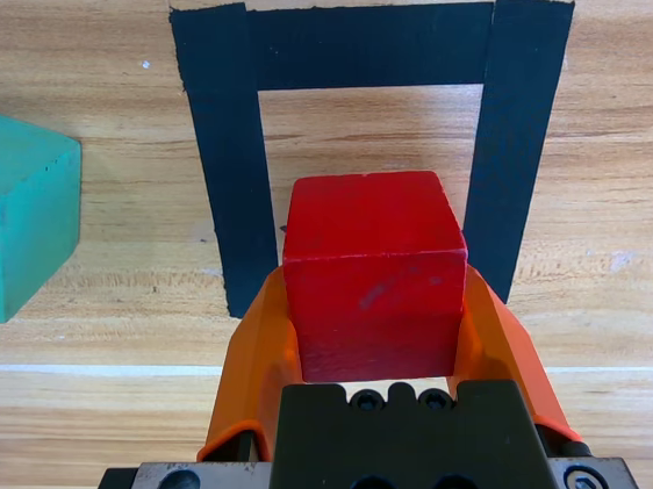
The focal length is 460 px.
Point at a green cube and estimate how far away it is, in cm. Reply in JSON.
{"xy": [18, 228], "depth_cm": 11.4}
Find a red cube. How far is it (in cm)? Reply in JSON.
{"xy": [372, 272], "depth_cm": 9.9}
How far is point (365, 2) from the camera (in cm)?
11.4
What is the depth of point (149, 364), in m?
0.188
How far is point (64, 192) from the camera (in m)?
0.134
